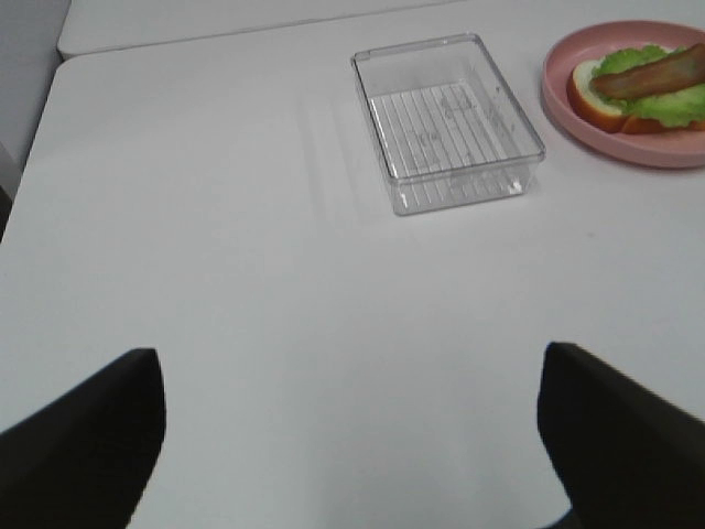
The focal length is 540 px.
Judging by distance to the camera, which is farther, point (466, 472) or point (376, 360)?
point (376, 360)

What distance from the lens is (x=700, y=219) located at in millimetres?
457

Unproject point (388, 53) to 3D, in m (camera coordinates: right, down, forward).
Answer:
(0.039, -0.192, 0.560)

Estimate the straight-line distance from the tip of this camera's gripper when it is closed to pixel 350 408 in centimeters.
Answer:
26.3

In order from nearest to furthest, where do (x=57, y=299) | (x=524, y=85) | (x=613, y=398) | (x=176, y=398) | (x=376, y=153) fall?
(x=613, y=398) → (x=176, y=398) → (x=57, y=299) → (x=376, y=153) → (x=524, y=85)

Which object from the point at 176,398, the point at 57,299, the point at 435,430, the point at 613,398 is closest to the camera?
the point at 613,398

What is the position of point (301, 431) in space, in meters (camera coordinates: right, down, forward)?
(-0.033, 0.127, 0.362)

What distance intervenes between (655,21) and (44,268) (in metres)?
0.65

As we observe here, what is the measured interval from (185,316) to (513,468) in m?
0.26

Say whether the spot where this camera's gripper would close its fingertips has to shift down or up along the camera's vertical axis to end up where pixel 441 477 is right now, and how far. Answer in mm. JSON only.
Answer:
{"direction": "down", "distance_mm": 115}

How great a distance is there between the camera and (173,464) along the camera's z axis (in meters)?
0.35

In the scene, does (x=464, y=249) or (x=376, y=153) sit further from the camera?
(x=376, y=153)

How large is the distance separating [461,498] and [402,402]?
0.07m

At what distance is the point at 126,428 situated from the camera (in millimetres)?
101

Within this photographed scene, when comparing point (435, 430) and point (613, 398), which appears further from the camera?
point (435, 430)

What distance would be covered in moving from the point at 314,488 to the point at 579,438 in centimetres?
27.1

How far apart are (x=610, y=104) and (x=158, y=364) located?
51.7 cm

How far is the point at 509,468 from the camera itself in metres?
0.34

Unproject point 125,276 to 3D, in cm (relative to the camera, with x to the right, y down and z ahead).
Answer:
(-18.7, 3.0, 45.4)

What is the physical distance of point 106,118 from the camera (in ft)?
1.94

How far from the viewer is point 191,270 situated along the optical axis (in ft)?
1.49

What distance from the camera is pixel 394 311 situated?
0.42 m

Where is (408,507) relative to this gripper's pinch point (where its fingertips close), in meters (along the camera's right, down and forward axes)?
(0.035, 0.129, 0.209)

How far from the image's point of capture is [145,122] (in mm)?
582

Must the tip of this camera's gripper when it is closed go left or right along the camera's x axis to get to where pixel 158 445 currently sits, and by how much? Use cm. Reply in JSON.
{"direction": "left", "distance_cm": 4.1}

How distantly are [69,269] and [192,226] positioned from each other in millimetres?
105

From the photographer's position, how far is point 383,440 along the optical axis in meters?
0.36
